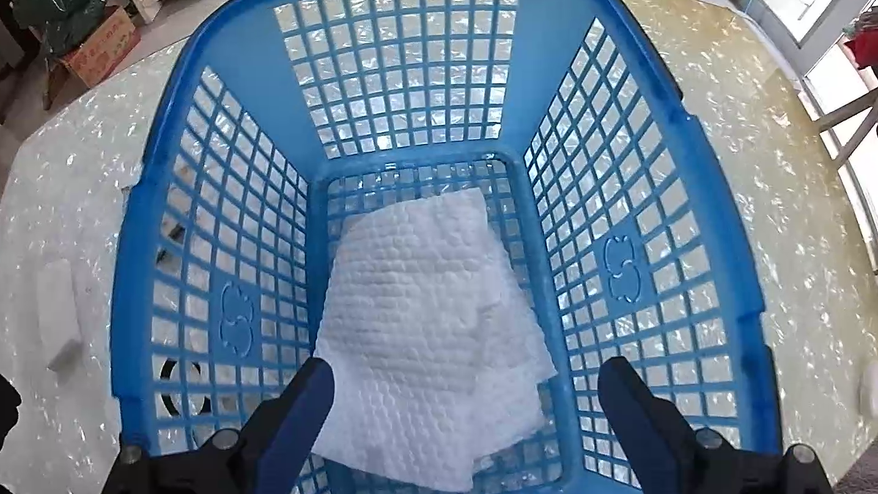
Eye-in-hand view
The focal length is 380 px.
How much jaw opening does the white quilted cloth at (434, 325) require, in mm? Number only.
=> 108
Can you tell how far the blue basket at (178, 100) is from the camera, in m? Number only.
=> 0.095
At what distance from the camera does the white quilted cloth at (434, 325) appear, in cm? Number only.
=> 14.3
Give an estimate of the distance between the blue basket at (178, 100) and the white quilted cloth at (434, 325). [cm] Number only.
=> 13.1
